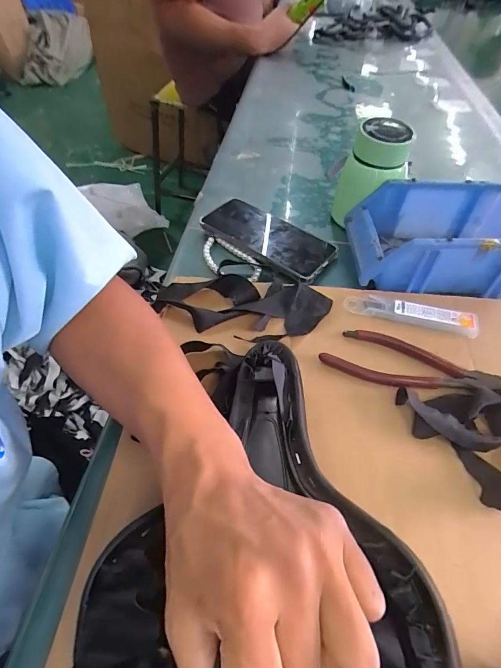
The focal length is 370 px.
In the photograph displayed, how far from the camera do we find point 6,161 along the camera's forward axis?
0.179 metres

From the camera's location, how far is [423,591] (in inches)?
6.51

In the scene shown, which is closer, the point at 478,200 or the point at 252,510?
the point at 252,510

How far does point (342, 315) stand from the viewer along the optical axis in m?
0.369

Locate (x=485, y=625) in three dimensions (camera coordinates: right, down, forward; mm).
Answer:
(146, 181, 229)

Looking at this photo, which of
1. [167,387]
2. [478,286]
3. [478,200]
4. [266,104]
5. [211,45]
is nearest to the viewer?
[167,387]

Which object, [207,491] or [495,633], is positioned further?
[495,633]

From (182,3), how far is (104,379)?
1384 mm

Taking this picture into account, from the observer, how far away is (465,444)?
0.917ft

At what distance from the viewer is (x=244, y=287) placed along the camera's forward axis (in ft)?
1.216

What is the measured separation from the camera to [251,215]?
1.575 feet

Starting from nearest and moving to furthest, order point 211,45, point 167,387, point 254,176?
point 167,387
point 254,176
point 211,45

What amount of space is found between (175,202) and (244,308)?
161.4cm

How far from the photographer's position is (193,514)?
0.166m

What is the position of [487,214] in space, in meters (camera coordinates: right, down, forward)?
(0.294, -0.149, 0.454)

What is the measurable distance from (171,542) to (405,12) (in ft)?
6.880

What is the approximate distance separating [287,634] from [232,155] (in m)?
0.656

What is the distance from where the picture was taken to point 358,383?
1.048 ft

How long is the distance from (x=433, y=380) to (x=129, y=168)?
8.027 feet

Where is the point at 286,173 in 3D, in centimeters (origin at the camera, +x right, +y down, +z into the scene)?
(5.8, -26.0, 58.8)

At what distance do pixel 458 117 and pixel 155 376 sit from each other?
90.9 cm

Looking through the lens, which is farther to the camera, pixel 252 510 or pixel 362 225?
pixel 362 225

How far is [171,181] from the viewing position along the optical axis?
2310 millimetres
